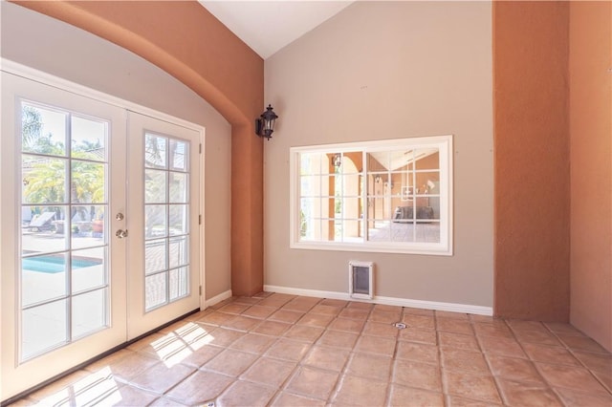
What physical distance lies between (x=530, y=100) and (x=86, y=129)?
4021mm

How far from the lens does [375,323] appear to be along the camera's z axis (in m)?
2.93

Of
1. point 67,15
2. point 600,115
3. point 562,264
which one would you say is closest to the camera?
point 67,15

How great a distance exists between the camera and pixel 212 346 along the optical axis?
245 cm

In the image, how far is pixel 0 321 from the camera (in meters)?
1.69

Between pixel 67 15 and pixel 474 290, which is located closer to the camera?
pixel 67 15

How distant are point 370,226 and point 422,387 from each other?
1.96 m

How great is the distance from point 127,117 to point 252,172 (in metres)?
1.55

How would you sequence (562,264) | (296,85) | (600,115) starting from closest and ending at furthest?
(600,115)
(562,264)
(296,85)

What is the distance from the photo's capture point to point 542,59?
9.48 ft

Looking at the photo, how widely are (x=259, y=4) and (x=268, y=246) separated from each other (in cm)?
284

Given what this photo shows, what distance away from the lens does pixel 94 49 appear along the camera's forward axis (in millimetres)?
2193

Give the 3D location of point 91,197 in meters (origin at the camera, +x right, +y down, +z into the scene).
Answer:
(-1.63, -0.05, 2.20)

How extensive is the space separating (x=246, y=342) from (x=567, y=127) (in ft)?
12.0

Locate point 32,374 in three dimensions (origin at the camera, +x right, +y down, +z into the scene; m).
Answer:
(-1.74, 1.09, 1.84)

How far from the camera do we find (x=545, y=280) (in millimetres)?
2912

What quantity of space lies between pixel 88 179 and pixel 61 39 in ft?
3.17

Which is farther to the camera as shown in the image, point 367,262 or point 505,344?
point 367,262

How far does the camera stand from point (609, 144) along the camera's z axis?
229 centimetres

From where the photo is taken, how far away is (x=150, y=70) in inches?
104

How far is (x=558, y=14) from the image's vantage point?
2846mm

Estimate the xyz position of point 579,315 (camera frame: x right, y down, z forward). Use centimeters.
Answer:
(256, 105, 271)

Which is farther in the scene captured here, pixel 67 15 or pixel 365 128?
pixel 365 128
